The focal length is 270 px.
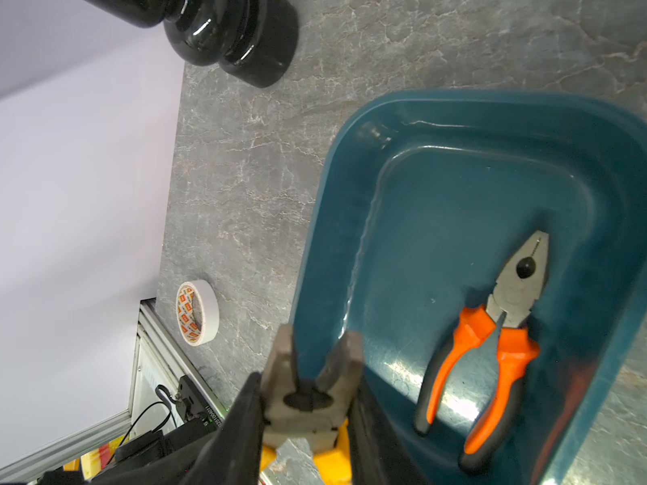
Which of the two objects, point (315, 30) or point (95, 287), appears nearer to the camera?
point (315, 30)

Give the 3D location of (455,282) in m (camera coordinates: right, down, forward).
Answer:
(0.096, 0.027, 0.209)

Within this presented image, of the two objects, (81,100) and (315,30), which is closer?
(315,30)

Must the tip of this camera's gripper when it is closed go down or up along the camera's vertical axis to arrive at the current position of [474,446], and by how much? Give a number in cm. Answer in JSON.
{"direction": "down", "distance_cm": 8.2}

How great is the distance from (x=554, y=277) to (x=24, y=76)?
61.7 cm

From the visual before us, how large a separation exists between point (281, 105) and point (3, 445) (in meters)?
0.780

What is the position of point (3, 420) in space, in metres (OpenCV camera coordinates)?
(-0.592, 0.306, 0.462)

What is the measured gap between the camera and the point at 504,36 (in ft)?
0.620

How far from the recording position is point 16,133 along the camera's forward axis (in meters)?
0.346

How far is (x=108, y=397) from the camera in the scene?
60.2 cm

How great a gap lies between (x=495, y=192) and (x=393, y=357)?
14.3cm

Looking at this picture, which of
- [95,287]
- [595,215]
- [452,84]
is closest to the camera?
[595,215]

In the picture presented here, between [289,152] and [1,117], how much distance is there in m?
0.404

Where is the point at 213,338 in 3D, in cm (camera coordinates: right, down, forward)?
(-17.1, 13.8, 40.9)

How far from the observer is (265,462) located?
0.093 m

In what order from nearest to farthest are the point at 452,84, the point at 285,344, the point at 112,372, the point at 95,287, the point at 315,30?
the point at 285,344 < the point at 452,84 < the point at 315,30 < the point at 95,287 < the point at 112,372

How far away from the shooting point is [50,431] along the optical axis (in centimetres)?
53.8

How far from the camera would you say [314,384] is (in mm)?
83

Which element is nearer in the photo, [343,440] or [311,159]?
[343,440]

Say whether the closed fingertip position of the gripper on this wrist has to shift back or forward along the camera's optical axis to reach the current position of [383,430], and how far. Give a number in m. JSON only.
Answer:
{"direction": "back", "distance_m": 0.026}

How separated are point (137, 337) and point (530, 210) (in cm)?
71.9

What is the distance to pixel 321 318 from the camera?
0.240m

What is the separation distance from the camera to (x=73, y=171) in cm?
40.6

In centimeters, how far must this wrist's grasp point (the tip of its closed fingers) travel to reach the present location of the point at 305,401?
1.6

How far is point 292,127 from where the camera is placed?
0.299 m

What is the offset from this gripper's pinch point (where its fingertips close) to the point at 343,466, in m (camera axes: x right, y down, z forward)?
(0.013, 0.019, -0.006)

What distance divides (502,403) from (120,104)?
596 millimetres
